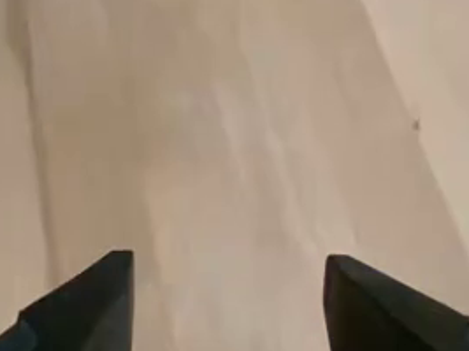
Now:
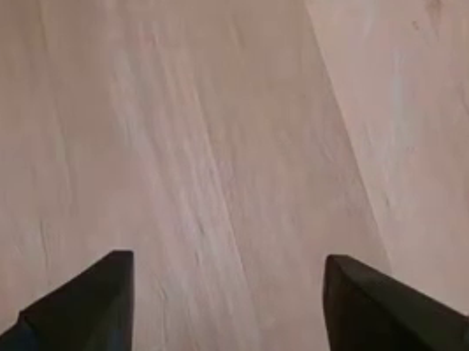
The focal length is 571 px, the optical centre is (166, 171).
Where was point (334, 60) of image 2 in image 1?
[443, 175]
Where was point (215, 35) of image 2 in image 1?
[353, 164]
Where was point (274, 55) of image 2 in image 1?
[398, 175]
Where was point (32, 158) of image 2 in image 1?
[237, 258]
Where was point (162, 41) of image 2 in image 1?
[316, 171]
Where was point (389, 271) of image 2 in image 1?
out of view
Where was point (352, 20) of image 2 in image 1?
[454, 144]
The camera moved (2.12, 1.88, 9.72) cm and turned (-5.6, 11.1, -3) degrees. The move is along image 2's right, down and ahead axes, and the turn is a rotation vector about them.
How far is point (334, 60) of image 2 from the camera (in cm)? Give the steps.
Same point in image 1: (443, 175)
Lens distortion: small
Without the rotation = (443, 175) rotated by (5.6, -11.1, 3) degrees = (318, 131)
Shift in y = 131 - 60 = 71 px
Pixels from centre = 131 - 171 = -40 px
Depth = (focal length × move down - pixels from centre × move ahead) / shift = (571 × 1.88 - (-40) × 9.72) / 71 = (1073.48 - (-388.8)) / 71 = 1462.28 / 71 = 20.6 cm
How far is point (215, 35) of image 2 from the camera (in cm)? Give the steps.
Same point in image 1: (353, 164)
Lens distortion: small
Without the rotation = (353, 164) rotated by (5.6, -11.1, 3) degrees = (239, 116)
Shift in y = 116 - 35 = 81 px
Pixels from centre = 116 - 171 = -55 px
Depth = (focal length × move down - pixels from centre × move ahead) / shift = (571 × 1.88 - (-55) × 9.72) / 81 = (1073.48 - (-534.6)) / 81 = 1608.08 / 81 = 19.9 cm
